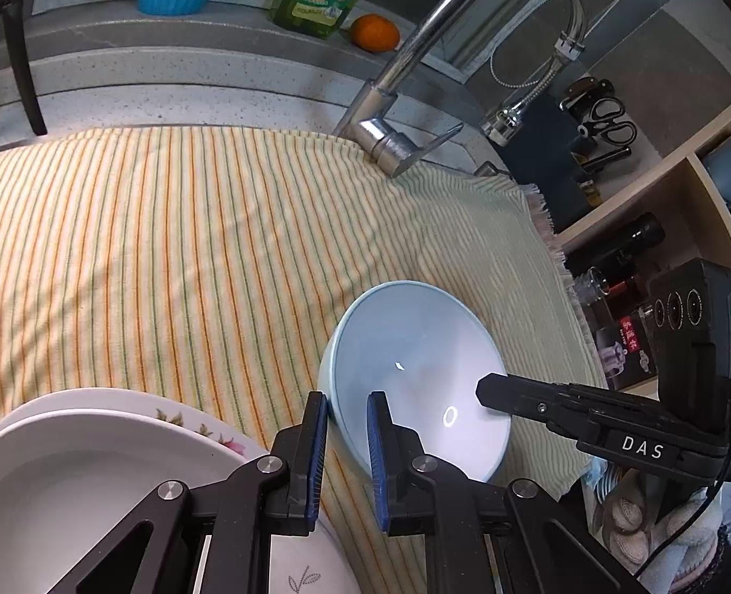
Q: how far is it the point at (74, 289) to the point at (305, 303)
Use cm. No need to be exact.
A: 14 centimeters
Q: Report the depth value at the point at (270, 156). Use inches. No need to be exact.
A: 10 inches
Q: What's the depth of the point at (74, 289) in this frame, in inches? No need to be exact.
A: 5 inches
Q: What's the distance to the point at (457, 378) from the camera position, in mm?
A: 179 millimeters
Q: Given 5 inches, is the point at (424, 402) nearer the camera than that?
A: no
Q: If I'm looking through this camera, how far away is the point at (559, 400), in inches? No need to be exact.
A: 5 inches
